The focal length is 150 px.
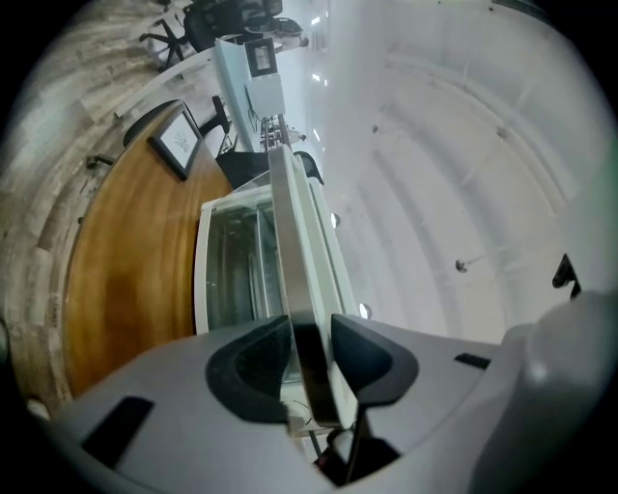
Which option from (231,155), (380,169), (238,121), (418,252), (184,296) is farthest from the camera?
(380,169)

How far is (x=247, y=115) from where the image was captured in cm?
71.1

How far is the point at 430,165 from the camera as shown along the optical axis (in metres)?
2.111

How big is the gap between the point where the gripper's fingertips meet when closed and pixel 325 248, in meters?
0.112

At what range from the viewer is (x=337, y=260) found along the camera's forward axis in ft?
0.678

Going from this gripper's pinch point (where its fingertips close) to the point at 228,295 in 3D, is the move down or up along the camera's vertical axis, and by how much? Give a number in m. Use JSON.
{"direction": "down", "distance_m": 0.054}

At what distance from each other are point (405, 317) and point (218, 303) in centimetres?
480.7

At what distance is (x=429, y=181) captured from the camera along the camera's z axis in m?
2.312

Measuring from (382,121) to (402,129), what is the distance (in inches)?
28.20

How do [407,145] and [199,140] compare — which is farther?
[407,145]

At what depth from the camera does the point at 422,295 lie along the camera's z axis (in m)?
2.934

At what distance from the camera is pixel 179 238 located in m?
0.198

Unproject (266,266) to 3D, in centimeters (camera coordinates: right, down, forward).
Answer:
(-7.2, 3.6, 24.0)

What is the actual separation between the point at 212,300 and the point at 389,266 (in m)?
4.740

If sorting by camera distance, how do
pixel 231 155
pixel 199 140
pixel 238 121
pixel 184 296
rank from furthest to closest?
pixel 231 155
pixel 238 121
pixel 199 140
pixel 184 296

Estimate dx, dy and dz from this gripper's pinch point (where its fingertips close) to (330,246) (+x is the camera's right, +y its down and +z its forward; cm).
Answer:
(2.4, -5.2, 10.5)

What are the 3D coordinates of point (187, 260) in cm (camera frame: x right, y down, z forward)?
(-21.3, 2.6, 21.1)

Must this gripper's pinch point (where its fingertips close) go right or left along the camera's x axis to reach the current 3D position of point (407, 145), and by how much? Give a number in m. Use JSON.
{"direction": "right", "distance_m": 2.133}

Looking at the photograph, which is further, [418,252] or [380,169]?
[380,169]

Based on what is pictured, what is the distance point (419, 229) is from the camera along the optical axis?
9.437ft

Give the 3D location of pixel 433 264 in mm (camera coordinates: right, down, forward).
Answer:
(2705, 428, 2615)

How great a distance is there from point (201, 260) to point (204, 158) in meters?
0.275

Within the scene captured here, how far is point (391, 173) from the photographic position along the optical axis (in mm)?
3307

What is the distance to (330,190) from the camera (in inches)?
212.23

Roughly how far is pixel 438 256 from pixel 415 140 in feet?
7.976

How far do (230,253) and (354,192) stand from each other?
19.299 feet

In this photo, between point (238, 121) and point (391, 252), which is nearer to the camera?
point (238, 121)
